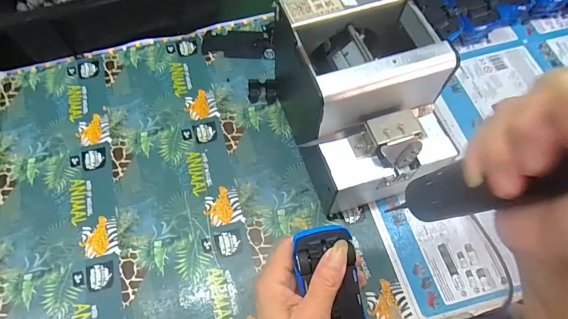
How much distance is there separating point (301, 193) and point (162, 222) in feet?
0.527

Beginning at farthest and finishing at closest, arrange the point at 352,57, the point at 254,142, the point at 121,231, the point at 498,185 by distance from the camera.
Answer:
the point at 254,142 → the point at 121,231 → the point at 352,57 → the point at 498,185

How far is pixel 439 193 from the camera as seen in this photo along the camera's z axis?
9.07 inches

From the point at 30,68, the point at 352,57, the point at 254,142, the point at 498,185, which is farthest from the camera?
the point at 30,68

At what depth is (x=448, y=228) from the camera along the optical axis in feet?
1.247

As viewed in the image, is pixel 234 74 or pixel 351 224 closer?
pixel 351 224

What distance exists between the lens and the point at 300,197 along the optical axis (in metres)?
0.395

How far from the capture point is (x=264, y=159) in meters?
0.419

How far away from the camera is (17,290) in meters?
0.346

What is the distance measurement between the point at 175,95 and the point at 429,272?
1.221 feet

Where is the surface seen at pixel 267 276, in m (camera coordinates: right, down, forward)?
(-0.015, 0.101, 0.292)

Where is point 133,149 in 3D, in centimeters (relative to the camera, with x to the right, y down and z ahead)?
(-18.9, -1.2, 42.3)

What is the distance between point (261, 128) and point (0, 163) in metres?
0.326

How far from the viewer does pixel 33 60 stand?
0.468m

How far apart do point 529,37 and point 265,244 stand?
0.469 metres

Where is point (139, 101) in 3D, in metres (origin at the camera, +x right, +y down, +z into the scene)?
(-0.193, -0.076, 0.454)

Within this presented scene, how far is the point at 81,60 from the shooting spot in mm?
482

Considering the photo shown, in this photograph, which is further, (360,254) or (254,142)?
(254,142)

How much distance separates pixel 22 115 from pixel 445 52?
50.2 centimetres

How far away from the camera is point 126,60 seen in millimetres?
485

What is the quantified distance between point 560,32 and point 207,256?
0.566 metres

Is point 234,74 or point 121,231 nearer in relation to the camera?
point 121,231

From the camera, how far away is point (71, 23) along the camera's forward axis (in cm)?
45.8
